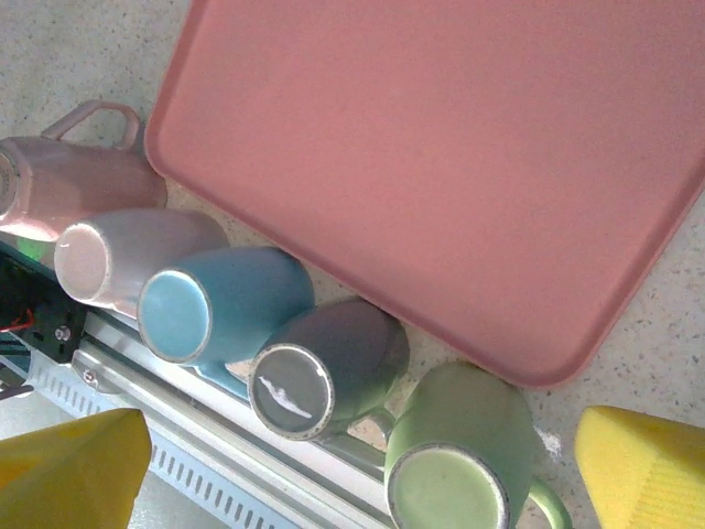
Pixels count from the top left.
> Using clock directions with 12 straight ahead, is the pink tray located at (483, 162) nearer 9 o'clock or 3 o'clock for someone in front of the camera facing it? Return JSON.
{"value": "9 o'clock"}
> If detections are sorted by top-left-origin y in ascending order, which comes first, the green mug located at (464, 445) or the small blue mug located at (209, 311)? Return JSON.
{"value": "the small blue mug"}
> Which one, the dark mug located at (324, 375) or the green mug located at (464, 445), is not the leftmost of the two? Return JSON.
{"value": "the green mug"}
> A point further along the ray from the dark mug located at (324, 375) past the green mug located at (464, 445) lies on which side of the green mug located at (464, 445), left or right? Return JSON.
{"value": "right"}
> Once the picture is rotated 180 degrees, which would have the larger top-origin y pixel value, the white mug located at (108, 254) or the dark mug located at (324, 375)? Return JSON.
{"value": "the white mug"}
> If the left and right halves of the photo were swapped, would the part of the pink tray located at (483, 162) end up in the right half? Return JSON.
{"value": "no"}
